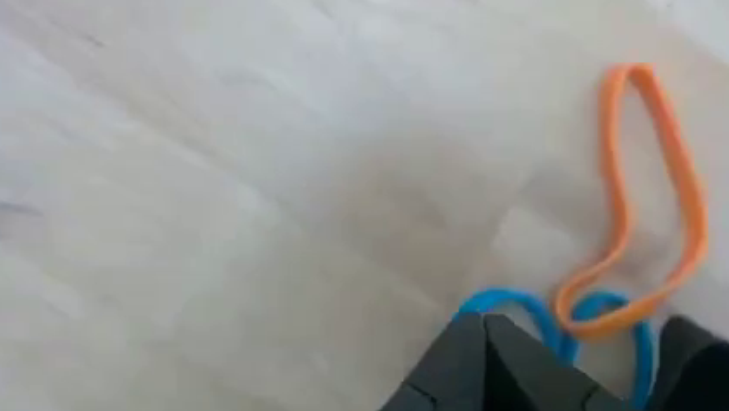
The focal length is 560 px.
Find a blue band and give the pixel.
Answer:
(504,306)

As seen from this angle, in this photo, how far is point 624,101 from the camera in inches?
5.59

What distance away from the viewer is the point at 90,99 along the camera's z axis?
5.95 inches

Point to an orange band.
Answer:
(650, 200)

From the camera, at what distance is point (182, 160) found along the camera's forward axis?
0.15 m

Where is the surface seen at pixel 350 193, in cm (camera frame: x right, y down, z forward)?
(-0.3, -0.3, 14.8)

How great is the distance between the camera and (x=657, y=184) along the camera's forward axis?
0.14 metres

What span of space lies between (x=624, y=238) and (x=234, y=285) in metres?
0.10

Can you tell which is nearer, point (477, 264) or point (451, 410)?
point (451, 410)

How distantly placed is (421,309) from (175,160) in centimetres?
7.4

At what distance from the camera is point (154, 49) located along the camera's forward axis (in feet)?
0.49

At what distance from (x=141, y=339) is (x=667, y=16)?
6.35 inches

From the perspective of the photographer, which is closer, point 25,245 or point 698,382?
point 698,382

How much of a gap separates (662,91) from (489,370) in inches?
3.77

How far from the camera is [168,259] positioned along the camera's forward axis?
0.15 m

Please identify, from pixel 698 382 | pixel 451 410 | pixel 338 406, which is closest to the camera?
pixel 451 410

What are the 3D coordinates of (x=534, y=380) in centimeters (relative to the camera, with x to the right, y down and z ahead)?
(2.3, 2.4, 7.4)

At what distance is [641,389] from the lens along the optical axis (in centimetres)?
14.3

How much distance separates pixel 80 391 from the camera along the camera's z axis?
15.6 centimetres
